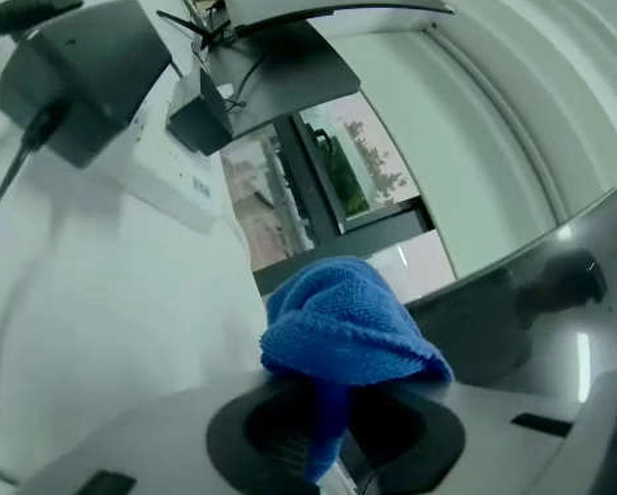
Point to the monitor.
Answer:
(535, 305)

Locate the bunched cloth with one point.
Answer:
[345,325]

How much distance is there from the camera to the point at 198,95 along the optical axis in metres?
0.12

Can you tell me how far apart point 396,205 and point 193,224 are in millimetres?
559

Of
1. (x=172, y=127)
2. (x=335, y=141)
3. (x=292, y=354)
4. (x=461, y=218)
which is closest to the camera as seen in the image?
(x=292, y=354)

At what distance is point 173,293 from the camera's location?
0.12 meters

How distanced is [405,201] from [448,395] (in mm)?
605

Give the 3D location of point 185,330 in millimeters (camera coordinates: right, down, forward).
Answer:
(-85, 55, 118)

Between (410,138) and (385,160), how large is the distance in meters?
0.12

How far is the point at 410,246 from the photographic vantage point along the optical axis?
0.56 meters

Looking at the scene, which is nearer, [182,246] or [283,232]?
[182,246]

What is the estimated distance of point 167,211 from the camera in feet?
0.47

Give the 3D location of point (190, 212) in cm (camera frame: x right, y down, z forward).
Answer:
(-10.2, -3.1, 16.0)

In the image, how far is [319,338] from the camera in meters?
0.08

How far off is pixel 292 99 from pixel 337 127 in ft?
1.60

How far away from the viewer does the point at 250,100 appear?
29.0 centimetres

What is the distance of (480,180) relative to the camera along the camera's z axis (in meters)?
0.49

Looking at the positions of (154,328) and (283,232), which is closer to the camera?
(154,328)

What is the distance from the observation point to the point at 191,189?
157 mm
